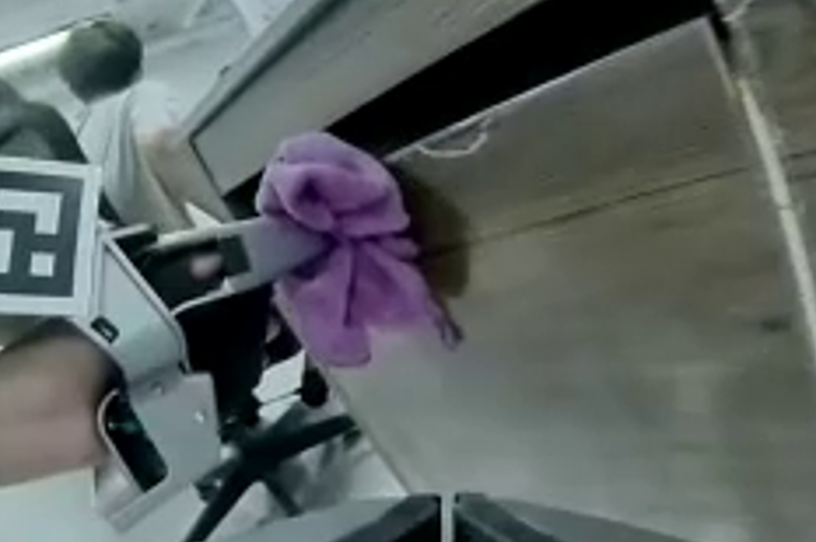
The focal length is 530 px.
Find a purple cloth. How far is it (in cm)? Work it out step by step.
Location: (365, 288)
Endpoints: (296, 137), (374, 332)
Size in pixels = sqrt((374 - 296)^2 + (332 - 137)^2) = 210 px
Physical size ≈ 11.9 cm
Depth = focal length * physical size / size in pixels = 530 * 11.9 / 210 = 30.0 cm
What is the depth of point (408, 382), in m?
0.385
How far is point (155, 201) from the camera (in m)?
0.965
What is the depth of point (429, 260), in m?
0.305
